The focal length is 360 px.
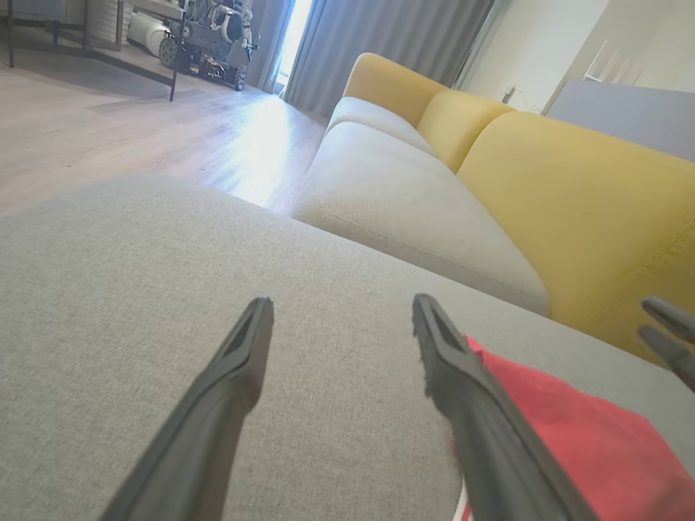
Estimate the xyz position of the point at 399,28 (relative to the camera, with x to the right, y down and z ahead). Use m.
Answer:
(0.469, -2.082, 3.228)

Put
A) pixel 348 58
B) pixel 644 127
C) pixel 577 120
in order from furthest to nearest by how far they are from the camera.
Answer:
pixel 348 58 → pixel 577 120 → pixel 644 127

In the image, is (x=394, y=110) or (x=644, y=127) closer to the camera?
(x=644, y=127)

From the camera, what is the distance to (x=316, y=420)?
21.9 cm

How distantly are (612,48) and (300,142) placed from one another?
1678 millimetres

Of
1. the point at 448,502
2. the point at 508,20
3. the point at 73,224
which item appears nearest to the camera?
the point at 448,502

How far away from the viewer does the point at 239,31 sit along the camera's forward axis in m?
2.863

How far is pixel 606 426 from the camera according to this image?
0.250 meters

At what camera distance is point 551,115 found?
170.4 centimetres

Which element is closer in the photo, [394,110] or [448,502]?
[448,502]

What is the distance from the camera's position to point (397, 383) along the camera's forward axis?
0.269 metres

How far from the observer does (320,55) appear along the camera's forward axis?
3324 millimetres

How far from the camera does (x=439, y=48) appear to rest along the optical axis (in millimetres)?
3291

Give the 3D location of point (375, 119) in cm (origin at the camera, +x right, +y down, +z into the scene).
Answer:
(14.7, -74.6, 190.8)

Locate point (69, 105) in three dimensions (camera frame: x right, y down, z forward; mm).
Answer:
(-1132, -634, 1401)

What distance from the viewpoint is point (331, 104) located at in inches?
138.79

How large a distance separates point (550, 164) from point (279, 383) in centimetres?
104.0

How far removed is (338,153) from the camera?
972mm

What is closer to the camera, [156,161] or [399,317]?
[399,317]

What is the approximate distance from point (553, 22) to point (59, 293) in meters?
2.542

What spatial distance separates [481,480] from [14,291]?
289 millimetres

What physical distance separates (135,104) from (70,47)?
27.09 inches

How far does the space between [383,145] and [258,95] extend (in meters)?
2.290
